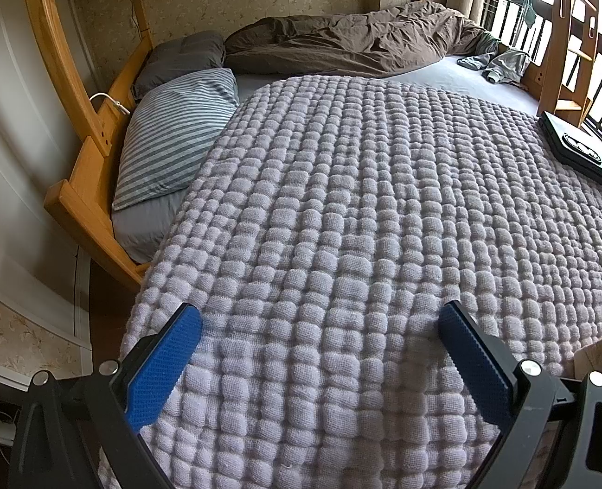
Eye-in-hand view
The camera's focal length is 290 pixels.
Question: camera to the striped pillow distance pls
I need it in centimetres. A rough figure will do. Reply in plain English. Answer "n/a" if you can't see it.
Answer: The distance between the lens and the striped pillow is 71 cm.

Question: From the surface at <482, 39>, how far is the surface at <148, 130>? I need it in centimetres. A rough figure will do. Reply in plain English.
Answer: Measured in 3D, the distance from the surface at <482, 39> to the surface at <148, 130> is 184 cm.

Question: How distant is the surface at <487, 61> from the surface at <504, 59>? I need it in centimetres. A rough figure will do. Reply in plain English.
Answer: The straight-line distance between the surface at <504, 59> and the surface at <487, 61> is 11 cm.

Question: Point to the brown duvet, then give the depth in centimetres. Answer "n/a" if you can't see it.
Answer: <358, 39>, 116 cm

